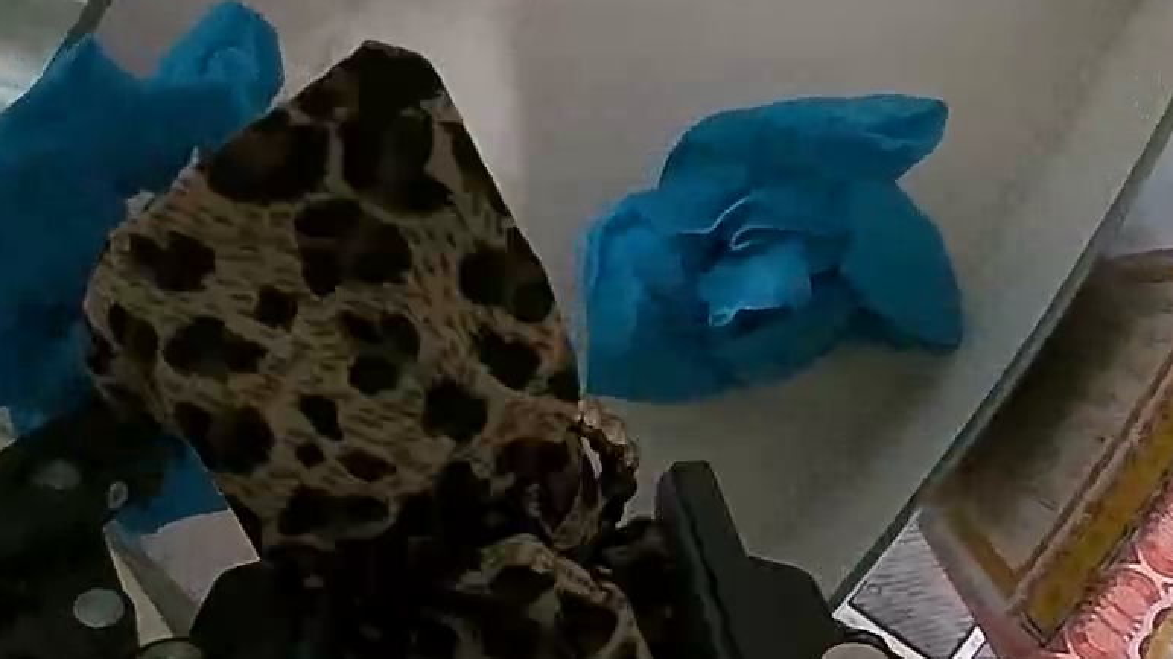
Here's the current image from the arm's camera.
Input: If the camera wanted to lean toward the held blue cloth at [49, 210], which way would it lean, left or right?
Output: left
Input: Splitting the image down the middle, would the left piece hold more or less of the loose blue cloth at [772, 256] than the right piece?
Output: less
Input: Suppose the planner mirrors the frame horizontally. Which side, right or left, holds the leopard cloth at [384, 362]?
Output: right
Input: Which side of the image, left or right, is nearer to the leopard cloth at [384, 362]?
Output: left
